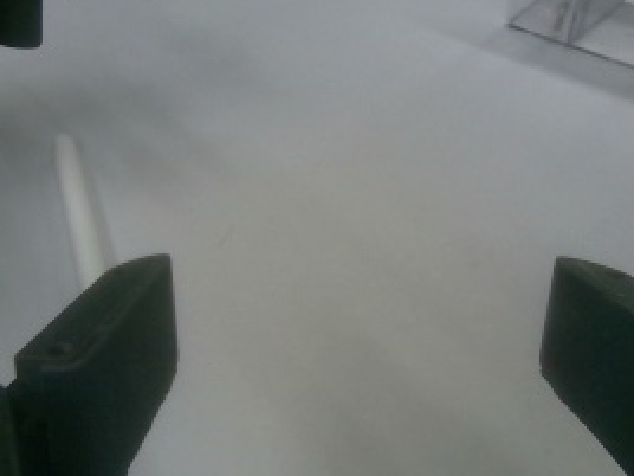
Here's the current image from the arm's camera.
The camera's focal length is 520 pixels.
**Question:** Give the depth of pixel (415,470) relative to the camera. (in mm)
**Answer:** 162

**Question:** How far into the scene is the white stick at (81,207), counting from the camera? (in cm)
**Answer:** 25.6

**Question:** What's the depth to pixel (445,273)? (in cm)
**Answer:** 20.7

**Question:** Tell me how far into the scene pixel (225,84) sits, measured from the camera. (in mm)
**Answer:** 314

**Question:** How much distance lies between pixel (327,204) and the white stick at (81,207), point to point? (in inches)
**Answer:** 4.9

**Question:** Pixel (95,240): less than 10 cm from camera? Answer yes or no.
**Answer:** No

